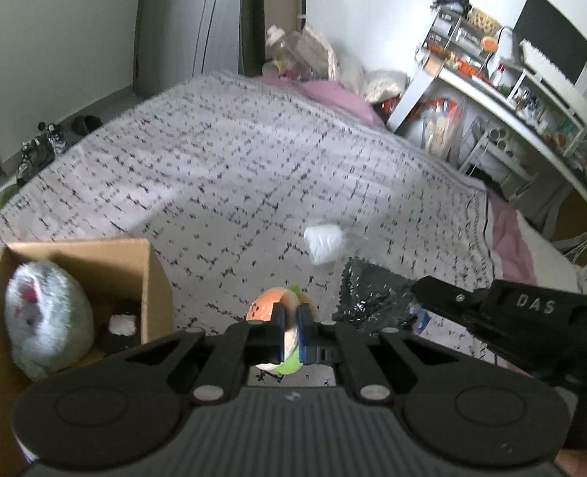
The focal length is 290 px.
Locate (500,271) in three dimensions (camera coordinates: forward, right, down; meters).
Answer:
(0.427, 0.386, 0.061)

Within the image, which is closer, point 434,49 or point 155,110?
point 155,110

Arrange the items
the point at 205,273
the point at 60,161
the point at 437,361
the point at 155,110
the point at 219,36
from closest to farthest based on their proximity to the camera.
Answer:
the point at 437,361 → the point at 205,273 → the point at 60,161 → the point at 155,110 → the point at 219,36

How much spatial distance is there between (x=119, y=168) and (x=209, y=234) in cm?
18.6

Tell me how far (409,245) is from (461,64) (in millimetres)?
686

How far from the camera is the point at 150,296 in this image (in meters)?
0.169

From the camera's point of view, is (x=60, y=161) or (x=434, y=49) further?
(x=434, y=49)

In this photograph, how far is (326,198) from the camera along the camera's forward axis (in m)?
0.406

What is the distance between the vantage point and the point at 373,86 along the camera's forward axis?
742 millimetres

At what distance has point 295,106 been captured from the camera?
0.574 metres

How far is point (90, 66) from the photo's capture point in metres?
0.946

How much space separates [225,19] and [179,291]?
1.253 m

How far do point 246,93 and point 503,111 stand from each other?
0.622m

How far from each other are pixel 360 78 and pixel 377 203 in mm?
566

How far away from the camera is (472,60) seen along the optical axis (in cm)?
66.3

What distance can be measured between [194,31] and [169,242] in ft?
4.173

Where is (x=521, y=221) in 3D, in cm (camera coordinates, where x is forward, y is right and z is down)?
(57.4, 60.2, -4.7)

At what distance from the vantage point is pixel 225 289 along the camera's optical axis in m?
0.280

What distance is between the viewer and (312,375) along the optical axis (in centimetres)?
24.1

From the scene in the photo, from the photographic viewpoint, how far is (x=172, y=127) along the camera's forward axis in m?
0.439

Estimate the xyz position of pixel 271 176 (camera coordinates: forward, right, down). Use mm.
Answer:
(415, -33, -93)

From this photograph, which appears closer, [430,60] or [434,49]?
[430,60]

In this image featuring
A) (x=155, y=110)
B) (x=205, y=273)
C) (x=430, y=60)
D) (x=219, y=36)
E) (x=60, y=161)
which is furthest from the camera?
(x=219, y=36)
